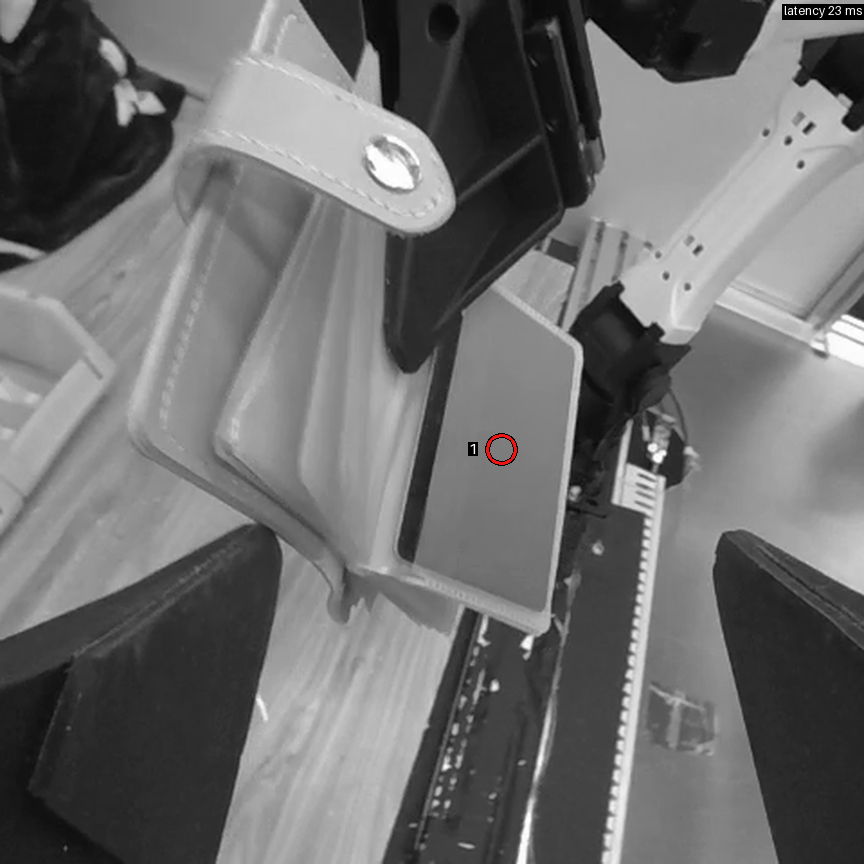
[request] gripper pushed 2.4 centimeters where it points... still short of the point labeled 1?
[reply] Yep.
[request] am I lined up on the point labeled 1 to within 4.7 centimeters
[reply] Yep.
